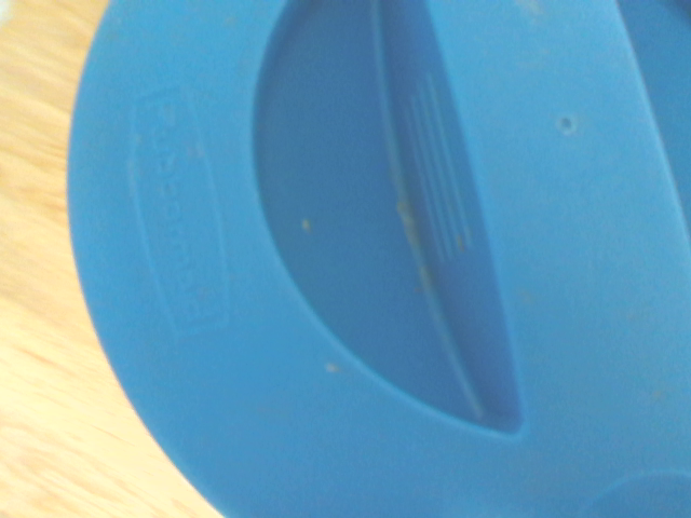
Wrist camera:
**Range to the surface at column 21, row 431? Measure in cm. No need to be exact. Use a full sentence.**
The photo places the surface at column 21, row 431 at a depth of 38 centimetres.

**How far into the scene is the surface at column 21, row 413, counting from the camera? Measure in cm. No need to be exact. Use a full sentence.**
The camera sees the surface at column 21, row 413 at a depth of 38 centimetres.

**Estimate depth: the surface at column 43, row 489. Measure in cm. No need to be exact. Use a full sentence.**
Measured from the camera, the surface at column 43, row 489 is 38 centimetres away.

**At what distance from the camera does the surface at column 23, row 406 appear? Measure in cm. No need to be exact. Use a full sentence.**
The distance between the lens and the surface at column 23, row 406 is 38 centimetres.

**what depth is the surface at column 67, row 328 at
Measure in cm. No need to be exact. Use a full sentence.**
Looking through the camera, the surface at column 67, row 328 is about 39 centimetres away.

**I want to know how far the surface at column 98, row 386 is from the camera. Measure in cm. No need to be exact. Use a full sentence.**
The distance from the camera to the surface at column 98, row 386 comes out to 39 centimetres.

